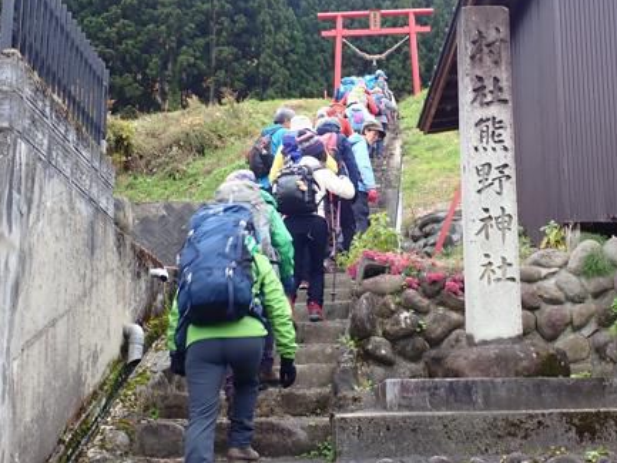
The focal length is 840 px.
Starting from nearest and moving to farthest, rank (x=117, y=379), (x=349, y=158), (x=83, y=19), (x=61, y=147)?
(x=61, y=147) < (x=117, y=379) < (x=349, y=158) < (x=83, y=19)

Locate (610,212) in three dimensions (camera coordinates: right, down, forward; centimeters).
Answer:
(316, -19, 885)

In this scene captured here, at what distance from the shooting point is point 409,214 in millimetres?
14541

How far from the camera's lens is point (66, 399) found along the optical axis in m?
5.48

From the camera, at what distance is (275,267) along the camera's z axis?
229 inches

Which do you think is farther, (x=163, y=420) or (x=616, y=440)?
(x=163, y=420)

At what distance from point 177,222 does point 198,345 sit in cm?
892

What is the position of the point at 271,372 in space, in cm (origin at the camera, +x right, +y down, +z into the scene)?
(-26, 100, 593)

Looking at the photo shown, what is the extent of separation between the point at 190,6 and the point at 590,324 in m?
24.1

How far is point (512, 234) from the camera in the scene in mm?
6230

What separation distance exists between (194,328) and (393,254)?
128 inches

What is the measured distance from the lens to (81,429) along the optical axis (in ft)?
18.5

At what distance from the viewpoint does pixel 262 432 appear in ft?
18.3

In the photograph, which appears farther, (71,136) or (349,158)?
(349,158)

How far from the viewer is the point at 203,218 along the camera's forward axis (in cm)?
509

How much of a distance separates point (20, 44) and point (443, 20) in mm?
31735

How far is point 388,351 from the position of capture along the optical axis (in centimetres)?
666

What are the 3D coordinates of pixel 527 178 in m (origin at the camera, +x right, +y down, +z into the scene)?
(2.79, -0.67, 10.72)

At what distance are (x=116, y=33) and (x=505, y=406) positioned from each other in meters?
23.4

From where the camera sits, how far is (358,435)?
487cm

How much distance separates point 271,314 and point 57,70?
2.28 meters

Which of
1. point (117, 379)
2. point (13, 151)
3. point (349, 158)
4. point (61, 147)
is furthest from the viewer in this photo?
point (349, 158)

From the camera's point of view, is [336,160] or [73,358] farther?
[336,160]
